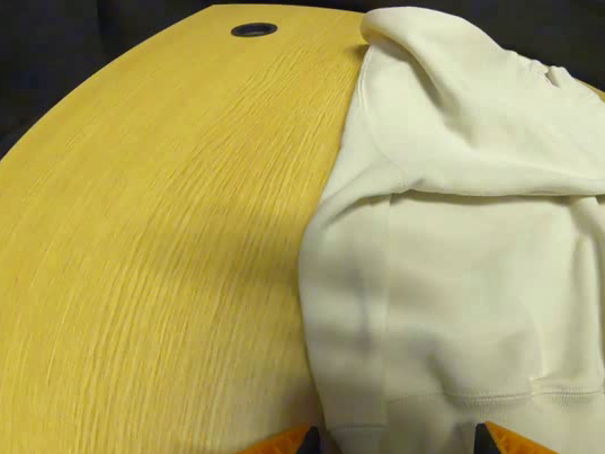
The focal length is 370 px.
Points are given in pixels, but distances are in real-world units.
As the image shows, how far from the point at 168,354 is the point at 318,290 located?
78 mm

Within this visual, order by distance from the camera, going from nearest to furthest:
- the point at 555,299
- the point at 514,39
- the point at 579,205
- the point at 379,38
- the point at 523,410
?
the point at 523,410
the point at 555,299
the point at 579,205
the point at 379,38
the point at 514,39

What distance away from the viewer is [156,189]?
8.23 inches

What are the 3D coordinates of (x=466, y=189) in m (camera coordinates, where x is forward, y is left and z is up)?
(0.190, -0.092, 0.027)

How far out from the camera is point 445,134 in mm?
225

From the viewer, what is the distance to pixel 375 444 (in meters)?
0.117

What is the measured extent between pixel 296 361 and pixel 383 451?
5.8 cm

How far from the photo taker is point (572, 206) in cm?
19.0

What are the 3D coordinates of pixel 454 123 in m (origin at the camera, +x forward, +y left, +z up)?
(0.228, -0.100, 0.086)

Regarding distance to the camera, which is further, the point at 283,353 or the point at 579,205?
the point at 579,205

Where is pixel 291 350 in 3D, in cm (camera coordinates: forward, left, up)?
(15.1, 0.7, -6.1)

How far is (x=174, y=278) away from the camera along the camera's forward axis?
0.173 meters

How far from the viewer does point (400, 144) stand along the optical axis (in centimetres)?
21.6

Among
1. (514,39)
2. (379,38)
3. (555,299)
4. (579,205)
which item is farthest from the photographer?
(514,39)

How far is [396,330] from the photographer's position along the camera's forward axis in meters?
0.140

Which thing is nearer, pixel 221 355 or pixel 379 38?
pixel 221 355

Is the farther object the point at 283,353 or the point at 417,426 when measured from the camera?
the point at 283,353

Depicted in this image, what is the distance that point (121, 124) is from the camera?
253 millimetres

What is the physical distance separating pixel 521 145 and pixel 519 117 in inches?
1.39

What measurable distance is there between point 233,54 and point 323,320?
1.012 feet

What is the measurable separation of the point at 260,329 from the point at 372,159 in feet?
0.408

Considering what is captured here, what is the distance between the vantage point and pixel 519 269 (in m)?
0.162

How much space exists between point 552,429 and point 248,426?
0.468 ft
